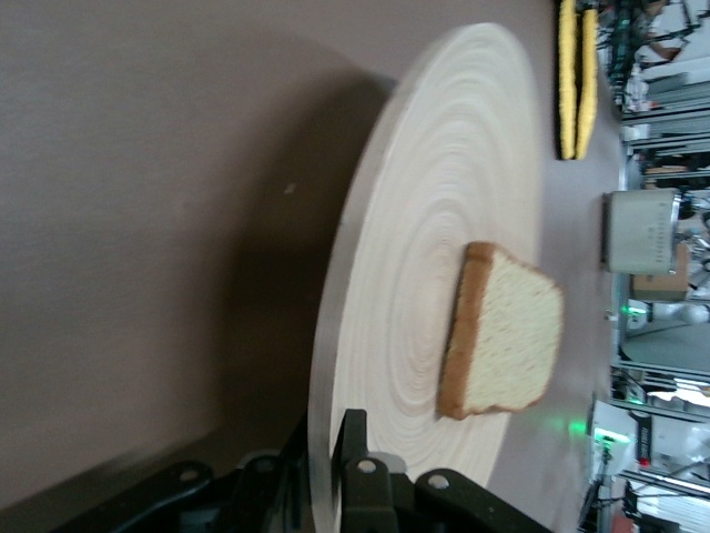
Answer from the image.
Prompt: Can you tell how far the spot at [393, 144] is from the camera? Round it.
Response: Depth: 14 centimetres.

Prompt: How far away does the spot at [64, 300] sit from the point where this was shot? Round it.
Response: The depth is 11 centimetres.

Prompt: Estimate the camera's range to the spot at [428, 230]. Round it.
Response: It's roughly 24 centimetres from the lens.

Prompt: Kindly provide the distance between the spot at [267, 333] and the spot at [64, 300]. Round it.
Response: I get 8 centimetres.

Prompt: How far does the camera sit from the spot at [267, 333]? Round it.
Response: The depth is 17 centimetres.

